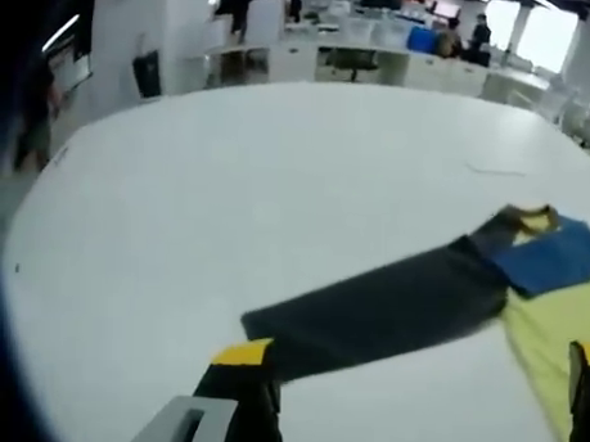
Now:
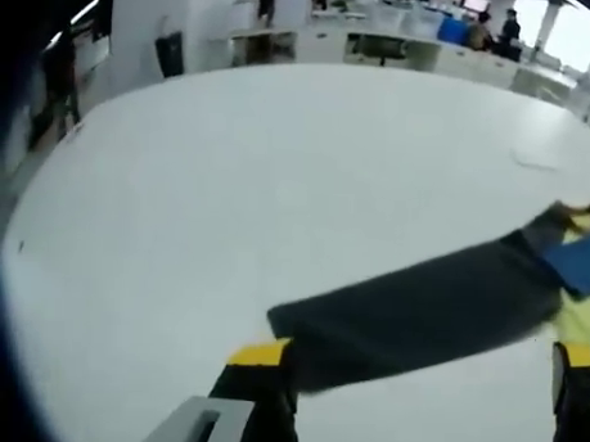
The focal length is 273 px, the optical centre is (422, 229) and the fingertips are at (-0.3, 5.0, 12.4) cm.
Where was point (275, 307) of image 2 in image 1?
[248, 313]
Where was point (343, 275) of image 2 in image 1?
[308, 283]
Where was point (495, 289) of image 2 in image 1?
[442, 291]
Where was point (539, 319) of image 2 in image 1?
[485, 316]
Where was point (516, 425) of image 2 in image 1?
[477, 415]
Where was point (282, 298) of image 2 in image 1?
[254, 304]
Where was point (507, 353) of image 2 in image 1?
[454, 348]
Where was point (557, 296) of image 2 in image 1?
[504, 295]
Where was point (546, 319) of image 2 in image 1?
[494, 316]
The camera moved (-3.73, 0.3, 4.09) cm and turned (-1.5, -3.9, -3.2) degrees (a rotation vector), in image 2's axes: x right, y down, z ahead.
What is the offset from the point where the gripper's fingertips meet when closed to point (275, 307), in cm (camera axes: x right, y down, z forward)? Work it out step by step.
Same point in image 1: (248, 313)
Lens distortion: too large to triangulate
Depth by eye ~ 22.3 cm
Right of the camera ~ -13.8 cm
Down from the camera ~ 7.4 cm
From the fingertips = (right, down, depth) - fingertips = (-13.8, 7.4, 22.3) - (-0.3, 5.0, 12.4) = (-13.5, 2.4, 9.9) cm
Between the fingers? no
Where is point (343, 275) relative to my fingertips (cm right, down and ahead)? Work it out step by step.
Same point in image 1: (308, 283)
Lens distortion: too large to triangulate
Depth by eye ~ 27.0 cm
Right of the camera ~ -8.1 cm
Down from the camera ~ 4.7 cm
From the fingertips = (right, down, depth) - fingertips = (-8.1, 4.7, 27.0) - (-0.3, 5.0, 12.4) = (-7.8, -0.3, 14.6) cm
Between the fingers? no
